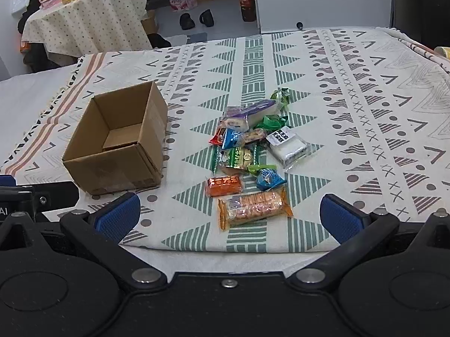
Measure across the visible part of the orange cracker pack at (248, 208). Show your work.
Real size ~ 10.4 cm
Opposite edges: (218, 215), (287, 200)
Size in the image = sqrt((287 - 218)**2 + (215 - 200)**2) = 71 px
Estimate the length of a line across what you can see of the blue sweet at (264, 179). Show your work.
Real size ~ 3.8 cm
Opposite edges: (256, 183), (279, 175)
Size in the image = sqrt((279 - 256)**2 + (183 - 175)**2) = 24 px
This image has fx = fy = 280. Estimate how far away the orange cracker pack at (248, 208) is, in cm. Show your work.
Distance = focal length * real size / size in the image = 280 * 10.4 / 71 = 41.0 cm
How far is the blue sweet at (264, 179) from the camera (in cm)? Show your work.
Distance = focal length * real size / size in the image = 280 * 3.8 / 24 = 44.3 cm
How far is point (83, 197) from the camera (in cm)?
47.1
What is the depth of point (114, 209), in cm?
10.4
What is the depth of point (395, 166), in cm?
38.7
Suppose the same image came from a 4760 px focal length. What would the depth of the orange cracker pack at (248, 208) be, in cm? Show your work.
Distance = focal length * real size / size in the image = 4760 * 10.4 / 71 = 697.2 cm
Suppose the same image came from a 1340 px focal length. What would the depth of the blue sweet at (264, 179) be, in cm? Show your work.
Distance = focal length * real size / size in the image = 1340 * 3.8 / 24 = 212.2 cm
